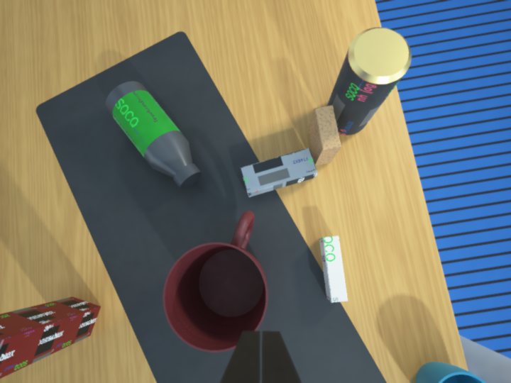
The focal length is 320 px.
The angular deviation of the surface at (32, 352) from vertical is 0 deg.
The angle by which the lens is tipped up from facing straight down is 10 deg.
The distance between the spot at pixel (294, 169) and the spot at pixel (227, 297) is 165mm.
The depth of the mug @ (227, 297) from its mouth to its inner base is 107mm.
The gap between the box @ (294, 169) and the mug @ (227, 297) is 32mm.
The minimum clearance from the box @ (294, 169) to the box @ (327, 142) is 4mm.
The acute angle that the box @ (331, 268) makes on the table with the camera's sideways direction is 84 deg.
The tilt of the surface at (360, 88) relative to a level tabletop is 90 deg.
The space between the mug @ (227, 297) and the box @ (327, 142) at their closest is 96mm.
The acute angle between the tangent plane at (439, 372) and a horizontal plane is 86 deg.
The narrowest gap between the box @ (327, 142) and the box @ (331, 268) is 87mm.
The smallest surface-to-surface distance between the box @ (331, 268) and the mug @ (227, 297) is 66mm.
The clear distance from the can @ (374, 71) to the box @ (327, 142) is 5mm.
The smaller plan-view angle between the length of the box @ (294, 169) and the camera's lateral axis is 16 deg.
